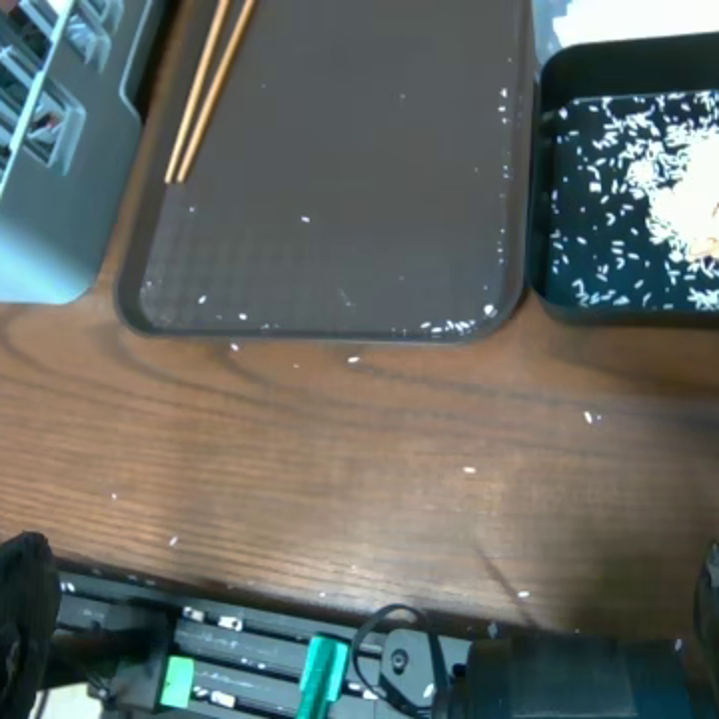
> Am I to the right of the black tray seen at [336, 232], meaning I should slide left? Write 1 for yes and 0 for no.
1
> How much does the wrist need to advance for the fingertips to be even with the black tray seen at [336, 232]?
38.1 centimetres
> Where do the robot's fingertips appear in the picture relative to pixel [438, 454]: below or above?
below
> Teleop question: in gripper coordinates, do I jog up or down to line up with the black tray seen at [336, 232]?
down
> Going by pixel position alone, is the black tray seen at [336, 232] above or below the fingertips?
above
